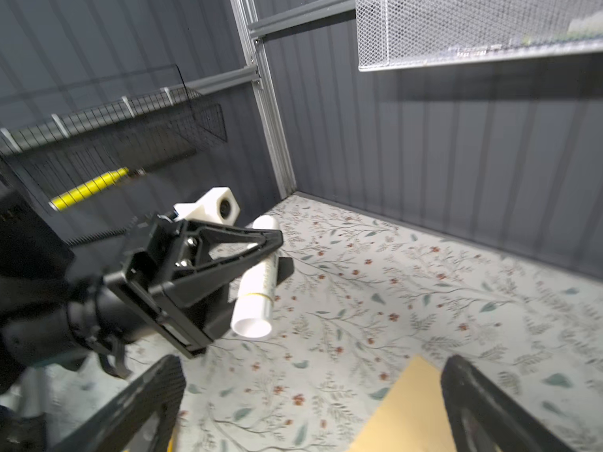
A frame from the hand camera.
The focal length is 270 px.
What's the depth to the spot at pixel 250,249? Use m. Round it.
0.19 metres.

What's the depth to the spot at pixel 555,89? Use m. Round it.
0.37 metres.

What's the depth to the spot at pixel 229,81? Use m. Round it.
0.73 metres.

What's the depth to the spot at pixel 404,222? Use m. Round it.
0.70 metres.

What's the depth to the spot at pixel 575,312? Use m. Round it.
0.40 metres.

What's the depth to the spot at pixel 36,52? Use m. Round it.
0.49 metres.

